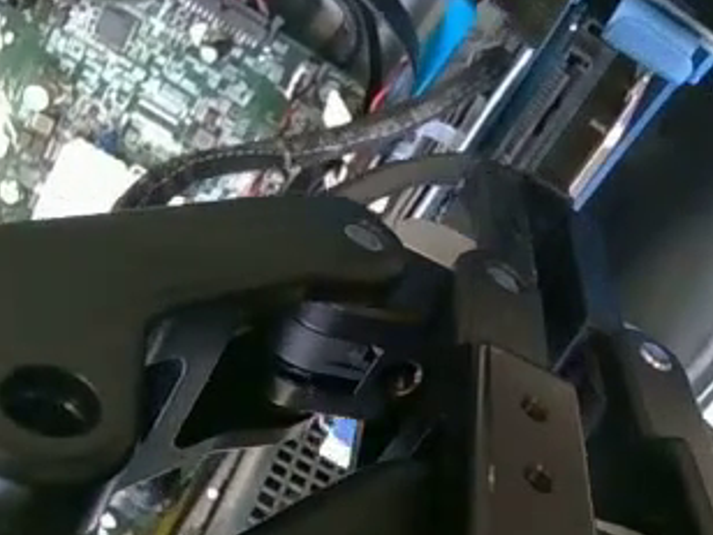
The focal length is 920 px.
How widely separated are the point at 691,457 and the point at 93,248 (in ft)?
0.213

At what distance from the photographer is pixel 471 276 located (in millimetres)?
120

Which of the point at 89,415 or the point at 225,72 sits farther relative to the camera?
the point at 225,72

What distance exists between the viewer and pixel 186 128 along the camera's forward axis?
33.2 centimetres

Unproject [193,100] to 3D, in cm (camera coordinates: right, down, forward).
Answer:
(-5.5, -5.7, 32.7)

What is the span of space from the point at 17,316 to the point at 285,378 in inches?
1.49

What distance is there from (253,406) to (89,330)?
3.3 centimetres

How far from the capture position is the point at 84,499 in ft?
0.233

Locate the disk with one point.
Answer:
(603, 107)

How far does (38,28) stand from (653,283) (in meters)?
0.224

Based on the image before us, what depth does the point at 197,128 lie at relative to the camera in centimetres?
33.1

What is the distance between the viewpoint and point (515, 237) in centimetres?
13.5

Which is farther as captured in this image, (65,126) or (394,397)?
(65,126)

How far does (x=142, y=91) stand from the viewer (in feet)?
1.082

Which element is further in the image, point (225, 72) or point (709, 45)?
point (225, 72)

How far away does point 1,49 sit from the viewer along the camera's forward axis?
334mm

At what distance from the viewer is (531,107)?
17.3 cm

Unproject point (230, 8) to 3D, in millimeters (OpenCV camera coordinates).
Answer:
(-40, -84, 307)
